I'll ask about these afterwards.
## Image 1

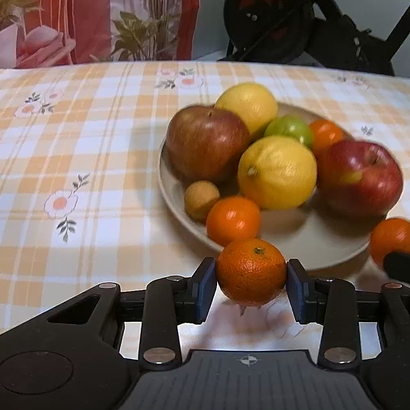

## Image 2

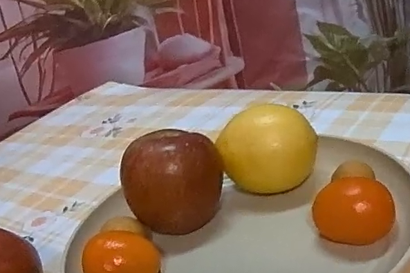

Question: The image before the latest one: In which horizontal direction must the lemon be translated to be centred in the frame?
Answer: Left

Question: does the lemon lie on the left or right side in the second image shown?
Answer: Right

